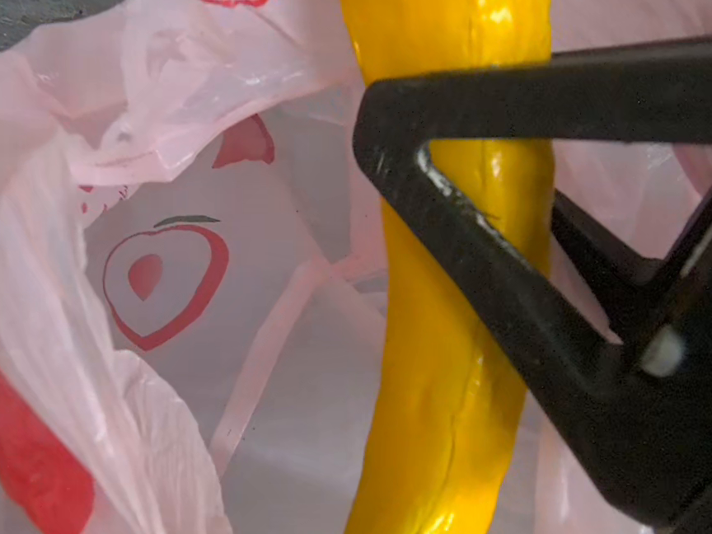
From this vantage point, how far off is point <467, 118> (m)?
0.101 meters
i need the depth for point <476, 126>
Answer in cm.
10.0 centimeters
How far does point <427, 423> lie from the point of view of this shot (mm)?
111 millimeters
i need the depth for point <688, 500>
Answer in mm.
87 millimeters
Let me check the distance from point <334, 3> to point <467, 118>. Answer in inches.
1.5 inches
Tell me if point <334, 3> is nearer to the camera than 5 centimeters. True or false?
false
